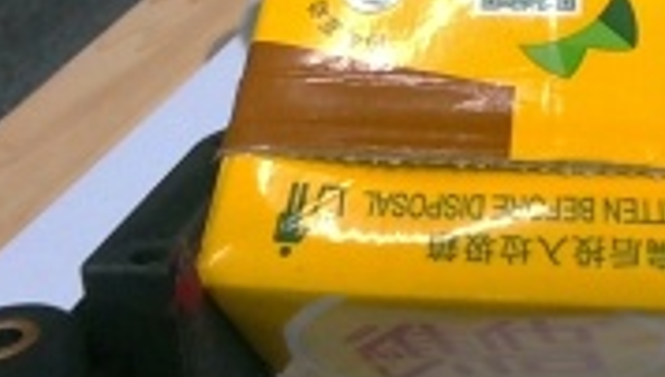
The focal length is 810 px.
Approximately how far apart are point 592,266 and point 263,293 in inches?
1.11

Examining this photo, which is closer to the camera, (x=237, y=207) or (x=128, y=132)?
(x=237, y=207)

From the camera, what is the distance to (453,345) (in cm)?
7.6

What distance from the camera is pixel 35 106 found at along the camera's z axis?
440 mm

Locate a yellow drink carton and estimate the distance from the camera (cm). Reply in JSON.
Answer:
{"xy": [588, 188], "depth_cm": 6.9}

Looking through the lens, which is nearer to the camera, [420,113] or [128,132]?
[420,113]

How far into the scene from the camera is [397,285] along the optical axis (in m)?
0.07

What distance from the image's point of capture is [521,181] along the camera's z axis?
70 millimetres

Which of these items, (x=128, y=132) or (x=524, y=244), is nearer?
(x=524, y=244)

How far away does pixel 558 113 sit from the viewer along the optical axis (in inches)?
2.85

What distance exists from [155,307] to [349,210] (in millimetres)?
18

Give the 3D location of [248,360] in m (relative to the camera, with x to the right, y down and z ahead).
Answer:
(-0.008, 0.017, 0.085)

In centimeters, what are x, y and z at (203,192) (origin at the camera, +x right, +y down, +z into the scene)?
(-1.2, 0.0, 8.3)

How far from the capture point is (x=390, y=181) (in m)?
0.07

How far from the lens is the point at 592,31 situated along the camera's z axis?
0.248 feet

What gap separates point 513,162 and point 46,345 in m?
0.04

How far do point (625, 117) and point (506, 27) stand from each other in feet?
0.05

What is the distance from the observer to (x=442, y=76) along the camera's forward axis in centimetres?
7.6
